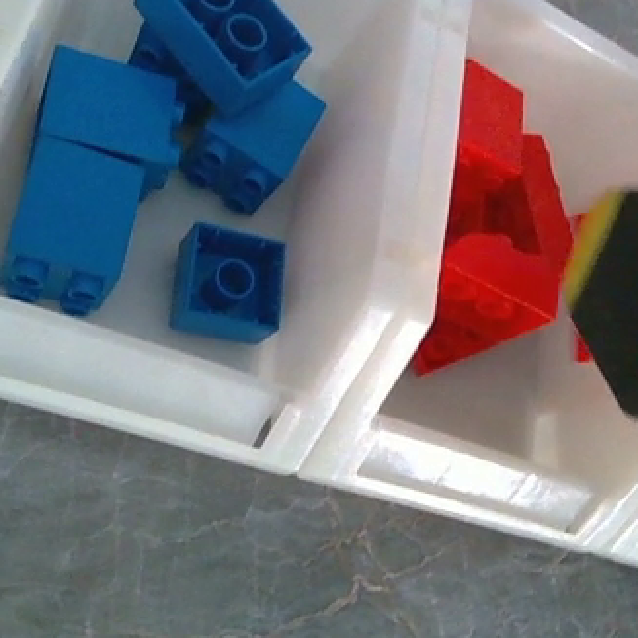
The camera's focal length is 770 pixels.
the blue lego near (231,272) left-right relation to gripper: left
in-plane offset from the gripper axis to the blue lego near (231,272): left: 0.042 meters, down: 0.033 meters
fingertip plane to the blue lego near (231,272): 0.163 meters
